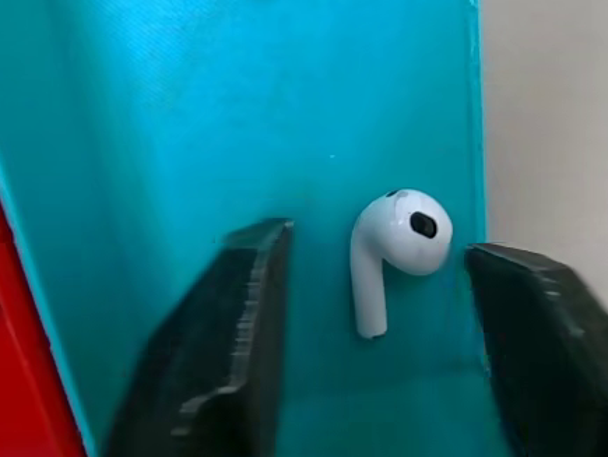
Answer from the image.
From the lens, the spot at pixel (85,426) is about 10 centimetres away.
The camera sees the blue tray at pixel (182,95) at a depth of 10 centimetres.
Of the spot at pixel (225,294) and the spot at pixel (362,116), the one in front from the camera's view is the spot at pixel (225,294).
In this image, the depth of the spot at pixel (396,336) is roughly 11 centimetres.
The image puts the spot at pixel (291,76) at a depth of 10 centimetres.
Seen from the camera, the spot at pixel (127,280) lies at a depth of 11 centimetres.
